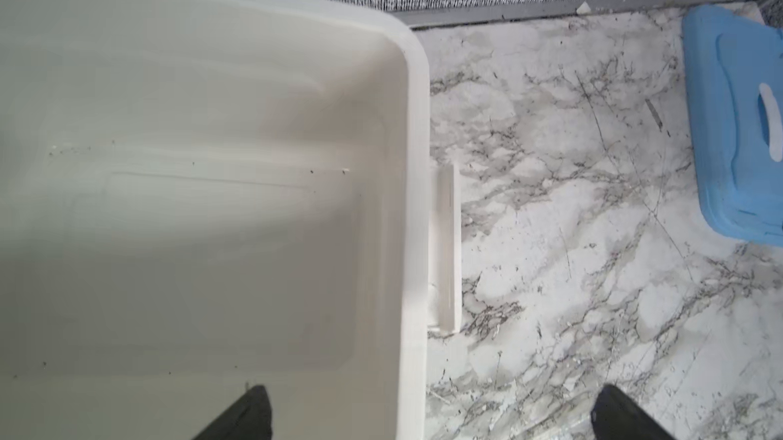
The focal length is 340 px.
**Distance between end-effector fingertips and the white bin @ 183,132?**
30.3 cm

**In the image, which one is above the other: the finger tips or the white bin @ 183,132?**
the white bin @ 183,132

